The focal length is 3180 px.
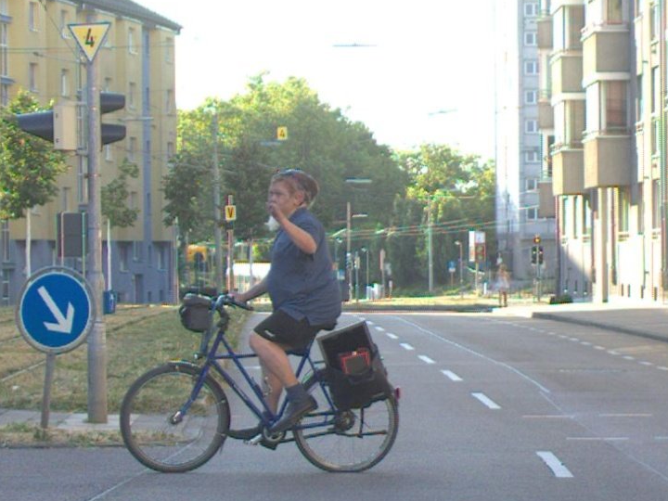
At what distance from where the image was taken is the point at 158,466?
22.0 meters

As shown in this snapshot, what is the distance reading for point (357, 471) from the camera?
21.3 meters

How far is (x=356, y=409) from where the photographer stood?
69.2 feet

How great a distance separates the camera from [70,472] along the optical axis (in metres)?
21.1
